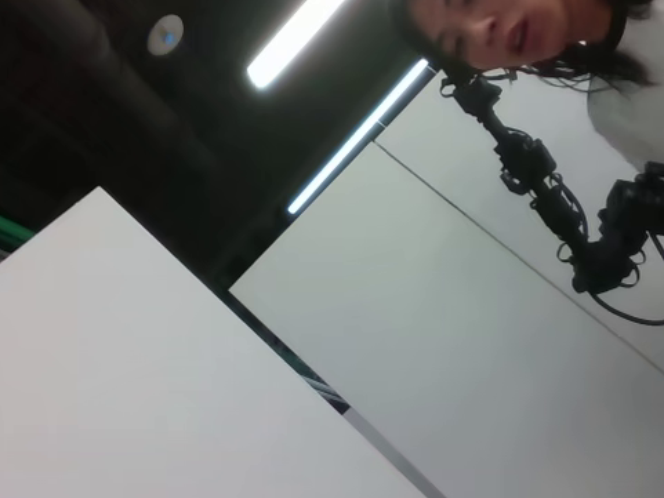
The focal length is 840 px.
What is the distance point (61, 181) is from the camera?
407.2 cm

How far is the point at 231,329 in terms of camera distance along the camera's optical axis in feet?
2.967

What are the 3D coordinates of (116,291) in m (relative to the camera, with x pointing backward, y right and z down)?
(-0.928, -0.236, 0.047)

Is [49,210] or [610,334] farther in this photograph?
[49,210]

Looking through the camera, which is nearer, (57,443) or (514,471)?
(57,443)

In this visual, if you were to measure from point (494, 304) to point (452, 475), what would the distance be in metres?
0.287

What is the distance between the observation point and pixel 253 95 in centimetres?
491.1

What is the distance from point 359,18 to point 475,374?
3821 millimetres

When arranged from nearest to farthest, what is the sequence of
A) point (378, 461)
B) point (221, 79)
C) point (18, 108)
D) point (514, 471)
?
1. point (378, 461)
2. point (514, 471)
3. point (18, 108)
4. point (221, 79)

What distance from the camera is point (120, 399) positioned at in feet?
2.869

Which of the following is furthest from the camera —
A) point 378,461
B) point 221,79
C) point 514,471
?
point 221,79

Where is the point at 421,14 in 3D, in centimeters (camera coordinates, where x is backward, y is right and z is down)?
(-92.7, 9.9, -26.0)

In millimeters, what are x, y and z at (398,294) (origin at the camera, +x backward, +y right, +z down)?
(-1452, 114, 79)

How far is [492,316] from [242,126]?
12.440 ft

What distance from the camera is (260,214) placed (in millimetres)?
5691

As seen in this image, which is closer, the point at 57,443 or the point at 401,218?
the point at 57,443

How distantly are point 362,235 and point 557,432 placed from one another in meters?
0.467

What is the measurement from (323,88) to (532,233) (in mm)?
3866

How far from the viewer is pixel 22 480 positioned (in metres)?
0.841

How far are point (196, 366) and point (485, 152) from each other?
2.644 feet

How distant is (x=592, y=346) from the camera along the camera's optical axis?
4.424 ft

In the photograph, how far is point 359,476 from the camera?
2.754 ft

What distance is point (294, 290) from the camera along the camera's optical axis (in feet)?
4.912
